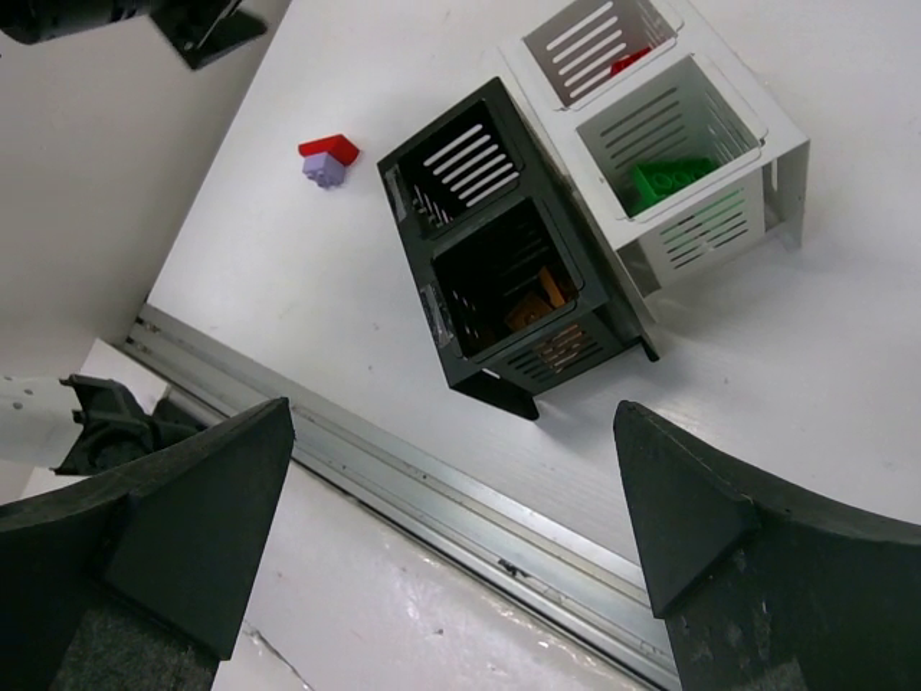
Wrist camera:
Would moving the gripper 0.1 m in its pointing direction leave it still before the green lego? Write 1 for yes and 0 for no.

1

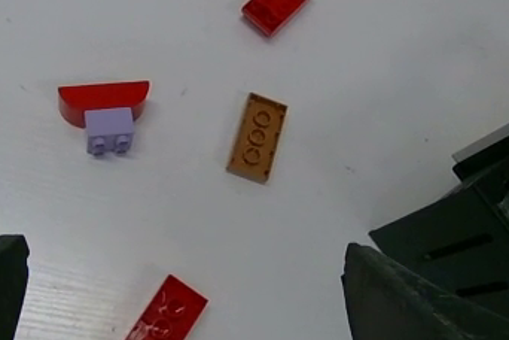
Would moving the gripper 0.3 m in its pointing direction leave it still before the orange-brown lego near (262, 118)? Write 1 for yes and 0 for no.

0

